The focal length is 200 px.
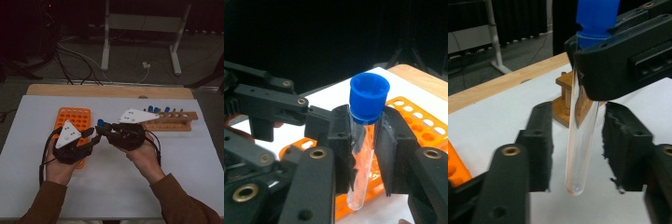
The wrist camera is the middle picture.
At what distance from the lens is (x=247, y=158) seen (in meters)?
0.10

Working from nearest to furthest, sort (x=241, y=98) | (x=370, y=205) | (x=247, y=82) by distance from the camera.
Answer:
1. (x=241, y=98)
2. (x=247, y=82)
3. (x=370, y=205)

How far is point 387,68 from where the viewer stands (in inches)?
61.56

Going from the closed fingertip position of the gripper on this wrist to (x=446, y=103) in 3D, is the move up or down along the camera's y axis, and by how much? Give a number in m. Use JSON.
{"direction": "up", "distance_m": 0.025}

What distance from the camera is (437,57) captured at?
1364 millimetres

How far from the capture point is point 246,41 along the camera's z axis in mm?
922

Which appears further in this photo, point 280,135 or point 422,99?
point 422,99

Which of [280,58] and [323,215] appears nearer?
[323,215]

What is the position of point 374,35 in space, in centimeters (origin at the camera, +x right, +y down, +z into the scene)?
(27.5, -53.8, 142.1)

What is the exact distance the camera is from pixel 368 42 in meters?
1.42

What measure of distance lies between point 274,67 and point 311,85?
268 mm

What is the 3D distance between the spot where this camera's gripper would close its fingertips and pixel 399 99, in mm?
279

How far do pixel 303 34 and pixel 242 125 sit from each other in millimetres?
786

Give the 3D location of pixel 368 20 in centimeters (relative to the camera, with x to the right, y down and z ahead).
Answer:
(21.3, -60.7, 132.6)

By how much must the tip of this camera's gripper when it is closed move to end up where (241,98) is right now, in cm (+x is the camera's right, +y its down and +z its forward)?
(-7.4, -1.5, 2.1)

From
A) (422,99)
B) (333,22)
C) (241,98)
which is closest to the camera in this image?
(241,98)

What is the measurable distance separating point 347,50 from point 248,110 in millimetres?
1263

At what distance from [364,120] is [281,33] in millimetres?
1053

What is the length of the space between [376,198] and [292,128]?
0.22 metres

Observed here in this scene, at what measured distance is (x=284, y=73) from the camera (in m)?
1.12

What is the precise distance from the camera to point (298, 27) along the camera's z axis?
1.05 metres

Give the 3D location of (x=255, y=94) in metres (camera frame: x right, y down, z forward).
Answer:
(-0.052, -0.011, 0.134)

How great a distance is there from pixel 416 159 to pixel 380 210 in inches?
9.17

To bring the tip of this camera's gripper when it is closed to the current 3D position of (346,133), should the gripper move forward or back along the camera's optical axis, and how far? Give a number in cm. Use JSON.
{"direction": "back", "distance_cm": 3.6}

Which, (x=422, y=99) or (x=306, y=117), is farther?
(x=422, y=99)

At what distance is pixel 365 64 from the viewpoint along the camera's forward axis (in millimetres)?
1493

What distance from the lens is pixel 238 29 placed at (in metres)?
0.88
